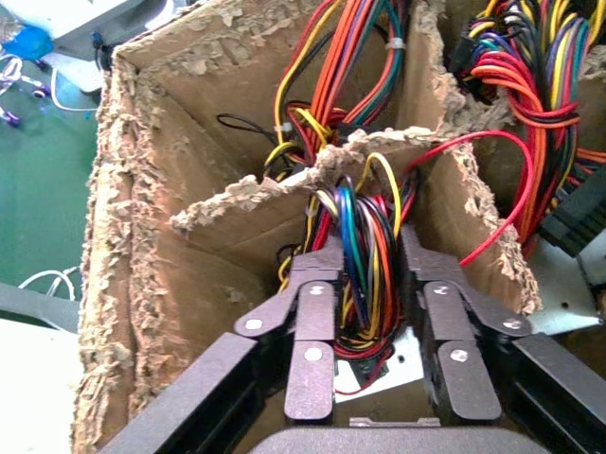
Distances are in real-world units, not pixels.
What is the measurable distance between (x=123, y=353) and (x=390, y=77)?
0.507 ft

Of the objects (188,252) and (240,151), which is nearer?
(188,252)

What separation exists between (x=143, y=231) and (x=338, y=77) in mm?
102

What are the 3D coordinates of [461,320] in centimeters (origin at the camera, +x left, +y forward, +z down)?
(-3.7, 9.2, 2.2)

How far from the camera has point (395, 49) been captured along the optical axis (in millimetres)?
184

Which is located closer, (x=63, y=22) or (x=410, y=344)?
(x=410, y=344)

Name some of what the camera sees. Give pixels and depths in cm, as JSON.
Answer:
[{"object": "power supply", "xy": [396, 363], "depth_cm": 20.2}]

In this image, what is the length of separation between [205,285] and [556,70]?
0.521ft

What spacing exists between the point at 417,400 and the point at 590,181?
0.127m

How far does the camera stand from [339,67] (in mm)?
176

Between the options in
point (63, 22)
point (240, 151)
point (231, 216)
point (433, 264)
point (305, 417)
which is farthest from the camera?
point (63, 22)

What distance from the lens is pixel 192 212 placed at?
16.6cm

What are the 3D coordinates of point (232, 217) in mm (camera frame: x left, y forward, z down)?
(28, 168, -4)

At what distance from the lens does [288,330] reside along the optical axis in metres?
0.100

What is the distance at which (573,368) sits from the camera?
0.076 m

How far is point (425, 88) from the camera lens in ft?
0.543

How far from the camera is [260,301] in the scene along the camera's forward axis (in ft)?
0.759

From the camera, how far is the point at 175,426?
0.073m
